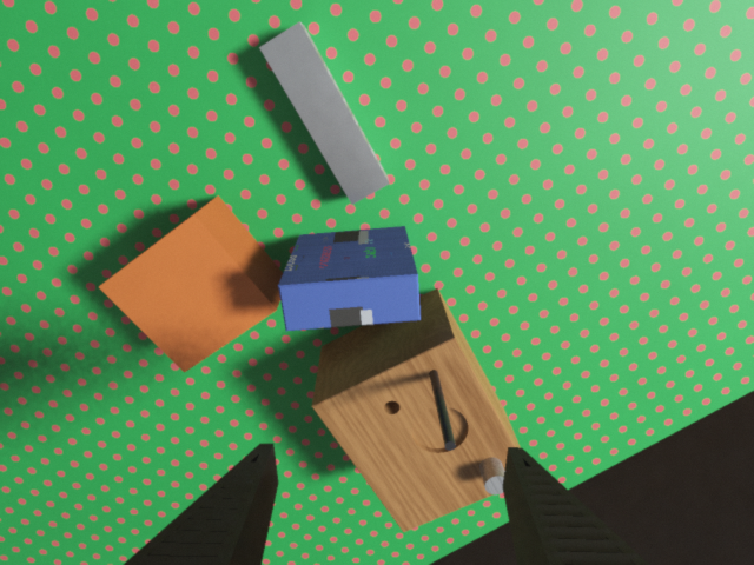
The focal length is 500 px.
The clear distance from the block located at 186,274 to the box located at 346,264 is 1.1 centimeters.
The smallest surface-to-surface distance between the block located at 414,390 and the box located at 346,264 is 2.3 centimeters.
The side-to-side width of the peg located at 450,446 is 0.4 centimeters.
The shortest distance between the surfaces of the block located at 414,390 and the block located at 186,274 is 4.6 centimeters.
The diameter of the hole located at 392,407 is 0.8 centimeters.
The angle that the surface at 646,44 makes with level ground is 0 degrees.
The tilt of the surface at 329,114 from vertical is 90 degrees.
